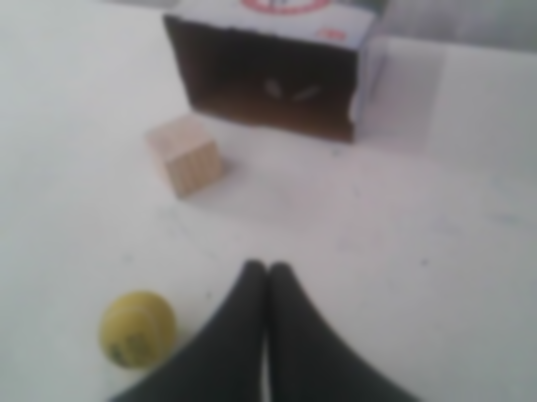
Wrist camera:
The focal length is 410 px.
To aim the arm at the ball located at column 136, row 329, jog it 9 cm to the left and 14 cm down.
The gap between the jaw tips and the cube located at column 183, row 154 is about 33 cm.
